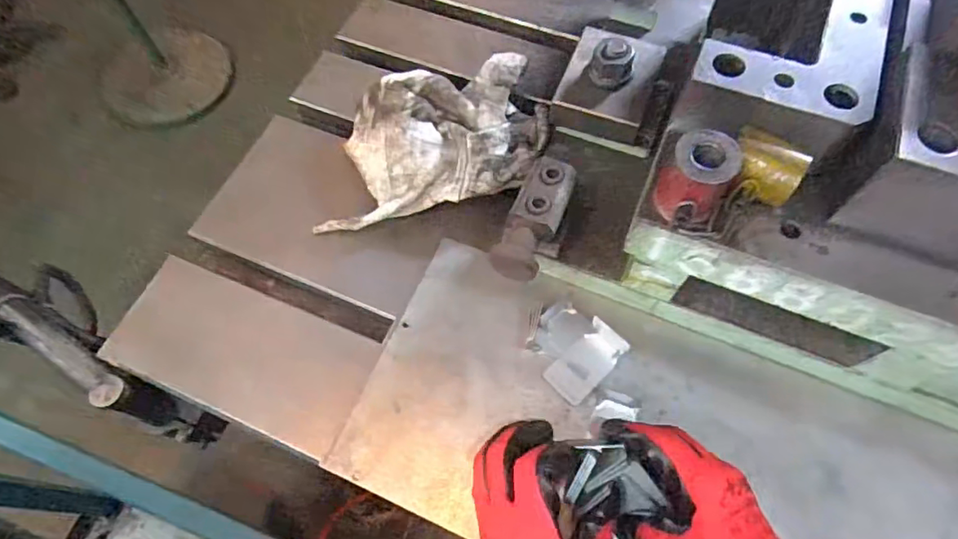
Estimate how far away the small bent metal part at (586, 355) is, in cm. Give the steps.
Edges: (615, 331), (557, 393)
True span ≈ 6.7 cm
Apparent span = sqrt((615 - 557)^2 + (393 - 331)^2) = 85 px
Focal length ≈ 550 px
Depth = focal length * true span / apparent span = 550 * 6.7 / 85 = 43.4 cm
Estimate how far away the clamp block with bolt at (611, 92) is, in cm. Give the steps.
Edges: (632, 37), (597, 144)
True span ≈ 10.1 cm
Apparent span = sqrt((632 - 597)^2 + (144 - 37)^2) = 113 px
Depth = focal length * true span / apparent span = 550 * 10.1 / 113 = 49.2 cm
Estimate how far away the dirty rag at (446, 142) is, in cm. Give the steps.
Edges: (313, 232), (525, 56)
True span ≈ 26.0 cm
Apparent span = sqrt((525 - 313)^2 + (232 - 56)^2) = 276 px
Depth = focal length * true span / apparent span = 550 * 26.0 / 276 = 51.8 cm
